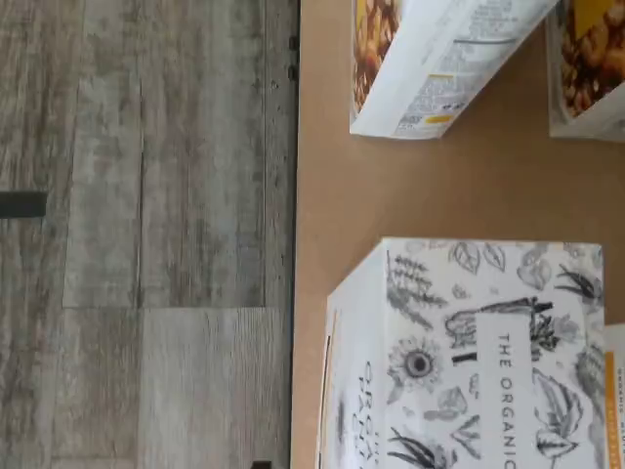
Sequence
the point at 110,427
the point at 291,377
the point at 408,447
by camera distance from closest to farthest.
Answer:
1. the point at 408,447
2. the point at 291,377
3. the point at 110,427

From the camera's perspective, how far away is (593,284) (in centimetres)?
16.6

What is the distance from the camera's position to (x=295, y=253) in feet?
1.170

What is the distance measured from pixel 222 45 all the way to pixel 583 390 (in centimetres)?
37.3

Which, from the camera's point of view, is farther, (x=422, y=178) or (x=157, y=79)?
(x=157, y=79)

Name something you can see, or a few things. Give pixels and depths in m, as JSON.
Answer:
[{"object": "tan board", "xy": [420, 186], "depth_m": 0.362}]

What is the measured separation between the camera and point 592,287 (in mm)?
166

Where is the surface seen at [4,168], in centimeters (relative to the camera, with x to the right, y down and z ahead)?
(-21.9, -5.3, 41.1)

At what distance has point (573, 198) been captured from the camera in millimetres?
371

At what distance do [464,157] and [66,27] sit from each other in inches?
11.91

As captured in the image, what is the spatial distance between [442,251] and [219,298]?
0.269 meters

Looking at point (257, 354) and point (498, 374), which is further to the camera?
point (257, 354)

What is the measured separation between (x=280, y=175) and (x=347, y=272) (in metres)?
0.116

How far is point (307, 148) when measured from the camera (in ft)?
1.186

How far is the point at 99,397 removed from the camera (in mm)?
390

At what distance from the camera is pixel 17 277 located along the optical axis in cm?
39.9

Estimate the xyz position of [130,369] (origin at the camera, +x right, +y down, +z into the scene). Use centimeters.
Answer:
(-12.7, 8.3, 39.6)

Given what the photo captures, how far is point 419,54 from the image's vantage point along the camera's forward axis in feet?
0.850
